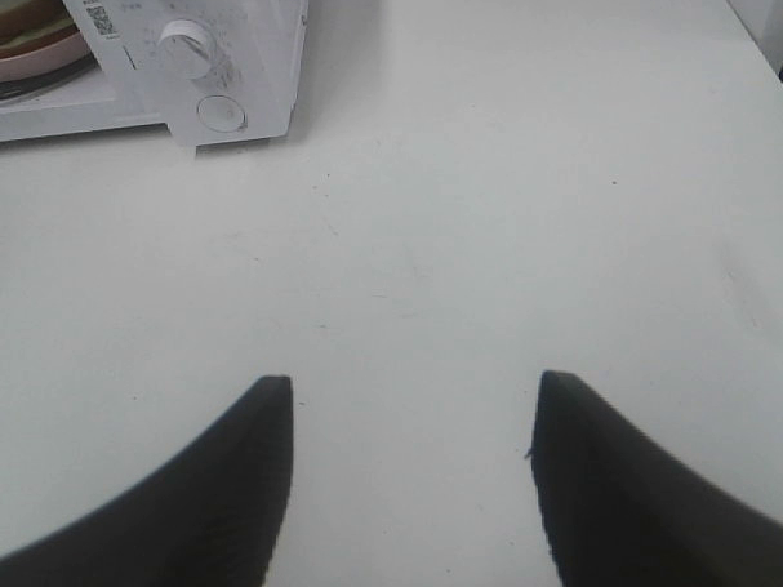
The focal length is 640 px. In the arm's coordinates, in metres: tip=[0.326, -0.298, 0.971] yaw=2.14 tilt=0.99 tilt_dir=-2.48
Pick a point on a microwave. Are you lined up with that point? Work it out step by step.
Microwave: pixel (247, 32)
Where the gripper would land if lowered vertically: below the picture
Gap right in the picture ≈ -0.131 m
Gap up in the picture ≈ 0.345 m
Picture right, in the arm's axes = (cos(yaw), sin(yaw)) = (cos(2.14), sin(2.14)) = (-0.539, 0.842)
Picture up, in the arm's axes = (-sin(yaw), cos(yaw)) = (-0.842, -0.539)
Move = gap right × picture right + gap up × picture up = -0.131 × (-0.539, 0.842) + 0.345 × (-0.842, -0.539) = (-0.220, -0.296) m
Goal = tip + move = (0.326, -0.298) + (-0.220, -0.296) = (0.106, -0.594) m
Length of the move = √((-0.220)² + (-0.296)²) = 0.369 m
Lined up (within 0.02 m)? 0.369 ≥ 0.02, so no
